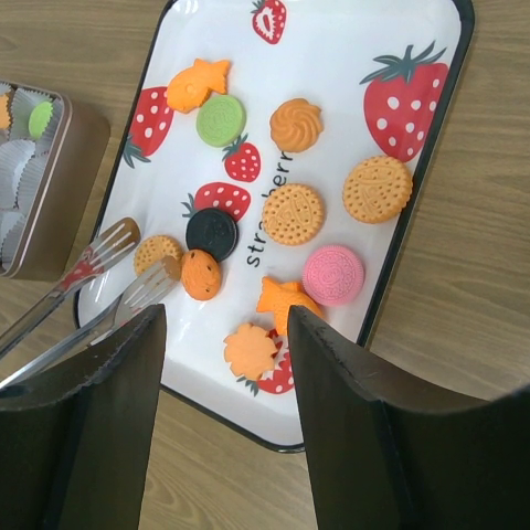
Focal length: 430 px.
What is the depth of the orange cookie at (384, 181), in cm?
27.9
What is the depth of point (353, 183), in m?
0.302
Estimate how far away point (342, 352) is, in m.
0.098
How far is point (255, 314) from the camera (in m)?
0.342
